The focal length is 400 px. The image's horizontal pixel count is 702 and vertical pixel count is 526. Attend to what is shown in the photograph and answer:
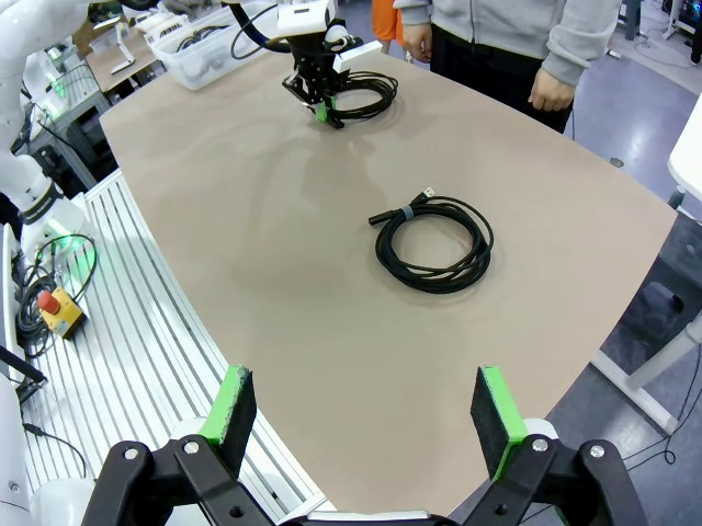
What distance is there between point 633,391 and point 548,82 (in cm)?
100.6

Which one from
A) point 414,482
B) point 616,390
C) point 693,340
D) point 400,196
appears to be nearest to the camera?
point 414,482

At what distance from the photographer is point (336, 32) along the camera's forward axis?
478 mm

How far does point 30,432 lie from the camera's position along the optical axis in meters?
0.553

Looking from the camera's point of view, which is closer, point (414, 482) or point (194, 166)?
point (414, 482)

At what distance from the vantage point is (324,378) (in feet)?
1.331

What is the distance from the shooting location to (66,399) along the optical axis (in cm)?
59.6

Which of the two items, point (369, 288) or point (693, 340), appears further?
point (693, 340)

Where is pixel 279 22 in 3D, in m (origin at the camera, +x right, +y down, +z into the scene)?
(-0.100, -0.335, 0.454)

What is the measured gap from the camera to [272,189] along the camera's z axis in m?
0.582

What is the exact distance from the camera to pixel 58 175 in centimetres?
212.2

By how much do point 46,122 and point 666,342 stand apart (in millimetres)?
2783

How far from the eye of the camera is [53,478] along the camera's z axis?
50.2cm

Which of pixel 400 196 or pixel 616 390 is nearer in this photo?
pixel 400 196

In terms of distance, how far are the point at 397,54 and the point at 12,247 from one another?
2618mm

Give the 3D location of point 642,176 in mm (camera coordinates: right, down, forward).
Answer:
(1486, -487, 1617)

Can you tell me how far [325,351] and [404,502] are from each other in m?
0.180

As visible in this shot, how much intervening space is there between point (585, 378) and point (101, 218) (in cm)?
154.2

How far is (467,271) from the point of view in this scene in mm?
448

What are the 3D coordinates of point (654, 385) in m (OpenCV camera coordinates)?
(1.055, 0.399, 1.064)

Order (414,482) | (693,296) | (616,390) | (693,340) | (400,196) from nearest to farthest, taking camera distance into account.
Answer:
(414,482), (400,196), (693,340), (693,296), (616,390)

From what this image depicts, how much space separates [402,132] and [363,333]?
0.351m

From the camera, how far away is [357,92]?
70.1 centimetres
